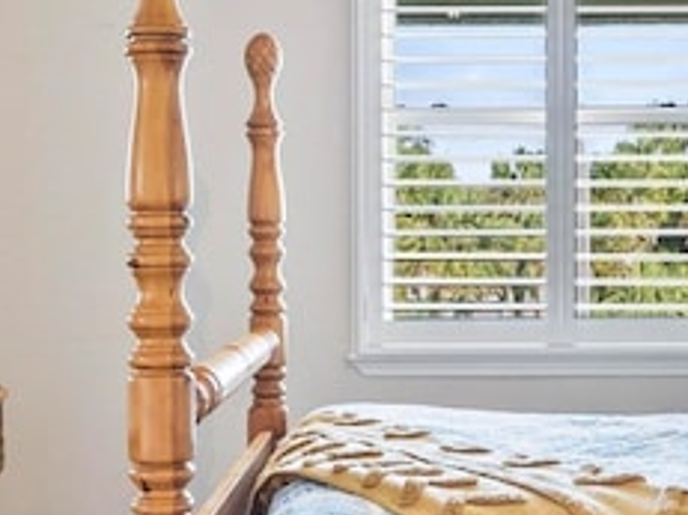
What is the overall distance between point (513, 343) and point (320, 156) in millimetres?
810

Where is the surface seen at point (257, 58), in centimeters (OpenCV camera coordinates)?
(-20, -48, 291)

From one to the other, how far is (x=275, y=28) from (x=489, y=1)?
0.65 meters

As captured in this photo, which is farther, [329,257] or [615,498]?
[329,257]

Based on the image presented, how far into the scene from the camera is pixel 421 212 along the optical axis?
3.64 meters

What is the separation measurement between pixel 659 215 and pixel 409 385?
0.91 m

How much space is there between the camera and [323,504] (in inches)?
71.4

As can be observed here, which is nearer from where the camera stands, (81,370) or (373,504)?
(373,504)

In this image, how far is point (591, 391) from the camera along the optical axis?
3629 millimetres

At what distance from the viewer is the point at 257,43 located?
9.56 ft

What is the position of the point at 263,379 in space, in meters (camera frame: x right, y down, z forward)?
(-0.19, 0.29, 2.90)

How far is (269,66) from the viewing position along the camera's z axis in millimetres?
2909

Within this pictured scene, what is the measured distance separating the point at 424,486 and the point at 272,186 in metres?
1.26

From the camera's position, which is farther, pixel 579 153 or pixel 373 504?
pixel 579 153

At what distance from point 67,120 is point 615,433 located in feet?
6.51

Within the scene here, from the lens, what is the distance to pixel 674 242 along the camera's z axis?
11.8 feet

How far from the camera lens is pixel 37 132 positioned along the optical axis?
3.72 meters

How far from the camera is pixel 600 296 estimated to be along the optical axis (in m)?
3.63

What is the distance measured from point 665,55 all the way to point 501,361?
1.04 m

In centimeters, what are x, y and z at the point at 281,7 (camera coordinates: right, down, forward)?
(-18, -75, 366)

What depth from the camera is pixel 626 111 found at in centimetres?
359
